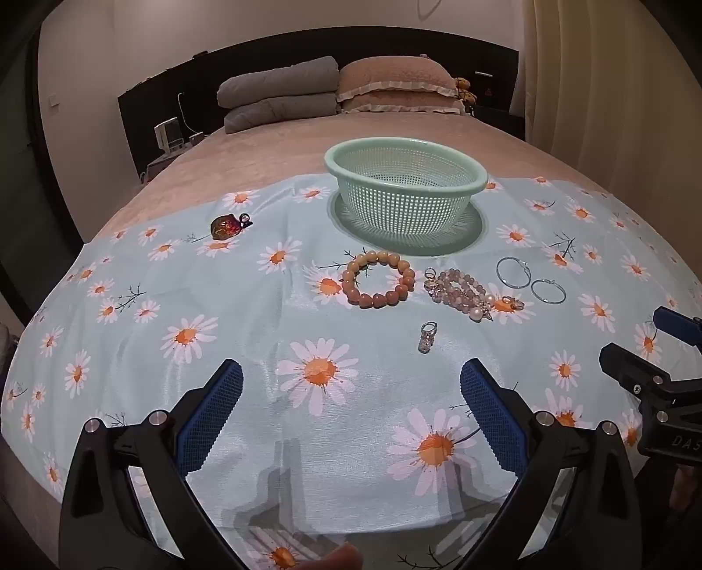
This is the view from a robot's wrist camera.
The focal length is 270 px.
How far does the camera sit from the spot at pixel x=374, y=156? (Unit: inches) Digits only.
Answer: 15.3
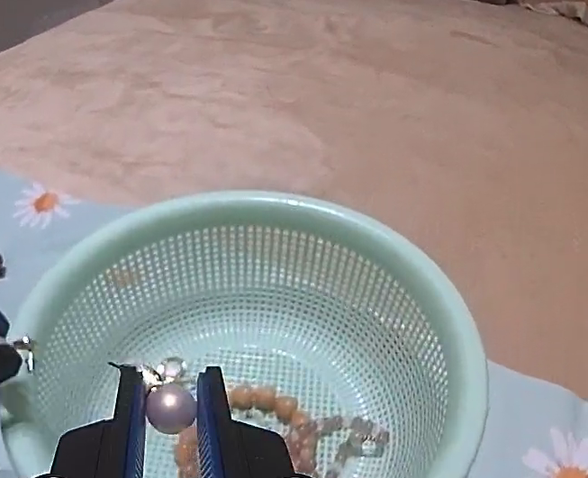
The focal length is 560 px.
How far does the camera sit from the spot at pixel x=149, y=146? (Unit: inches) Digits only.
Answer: 19.7
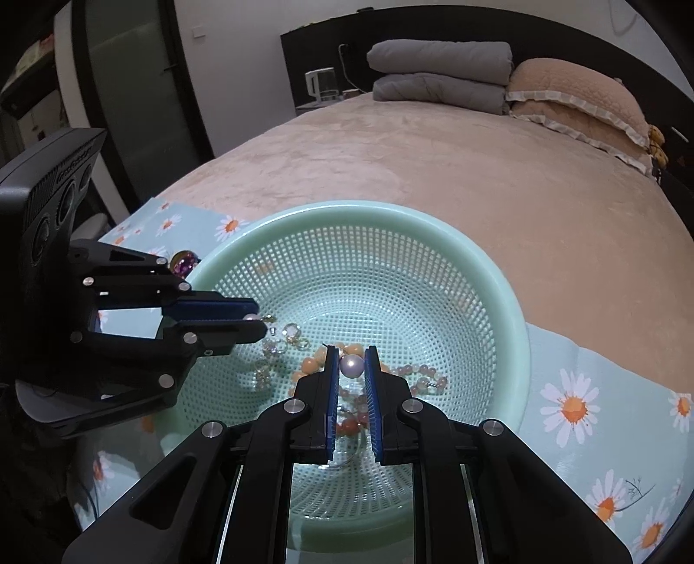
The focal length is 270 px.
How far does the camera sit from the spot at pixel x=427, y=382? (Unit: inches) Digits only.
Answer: 6.7
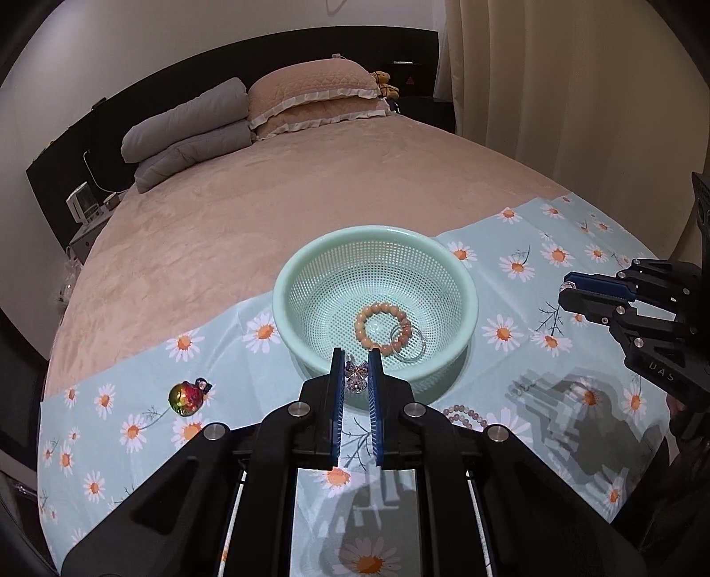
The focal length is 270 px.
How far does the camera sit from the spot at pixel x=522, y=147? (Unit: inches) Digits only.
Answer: 42.6
